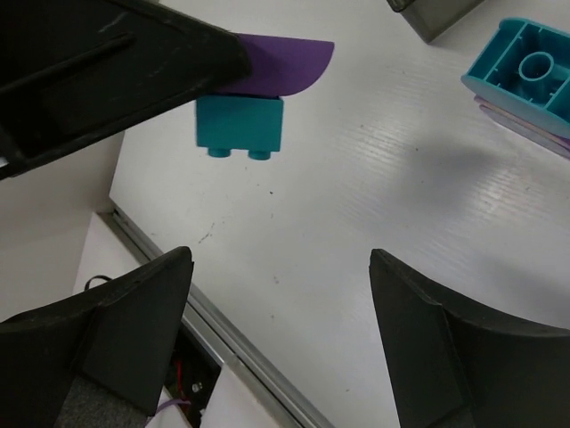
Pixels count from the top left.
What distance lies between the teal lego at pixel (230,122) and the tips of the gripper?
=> 5.9 cm
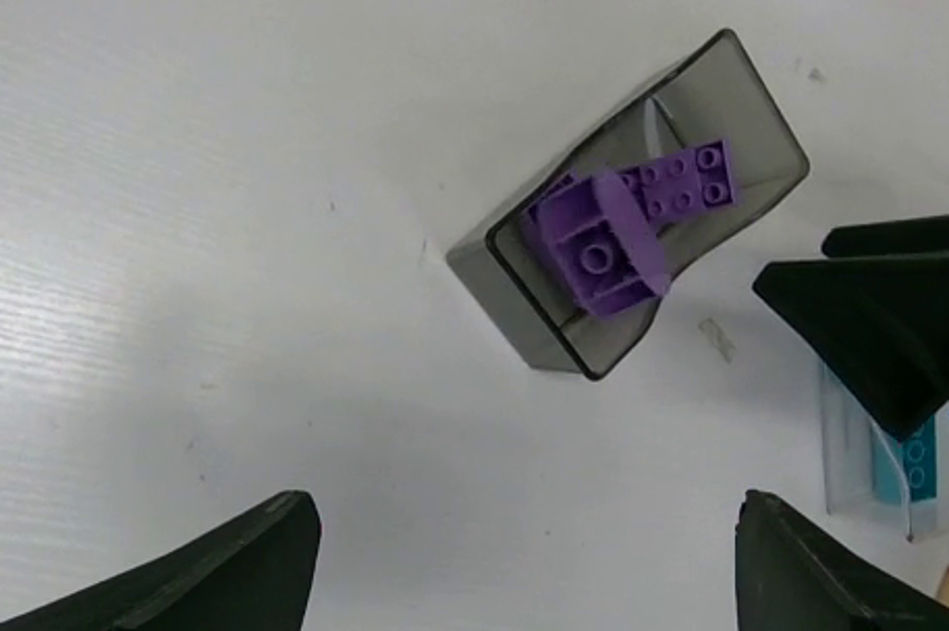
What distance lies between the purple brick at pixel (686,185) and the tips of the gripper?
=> 30.1 cm
